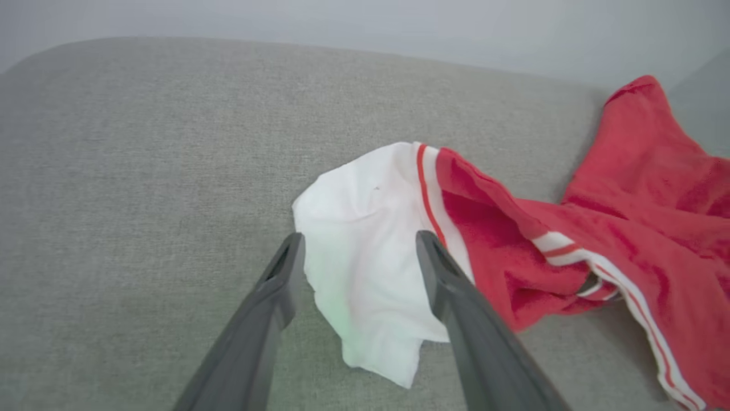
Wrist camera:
lens-to-pixel x=430, y=258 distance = 9 centimetres
sensor-to-pixel x=141, y=294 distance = 15 centimetres
depth reading for pixel x=170, y=49 = 26 centimetres
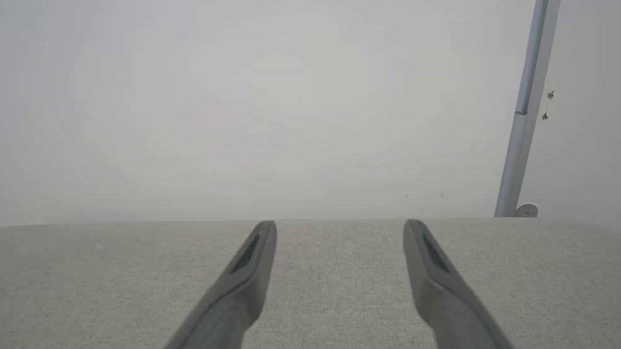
lens-to-pixel x=480, y=195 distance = 56 centimetres
sensor-to-pixel x=294, y=248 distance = 38 centimetres
depth reading for pixel x=528, y=224 = 39 centimetres
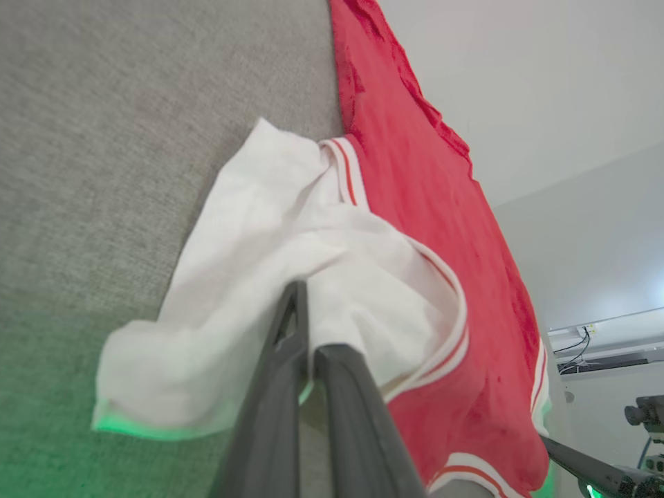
lens-to-pixel x=115, y=34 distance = 10 centimetres
sensor-to-pixel x=537, y=232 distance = 96 centimetres
depth reading for pixel x=402, y=250 = 14 centimetres
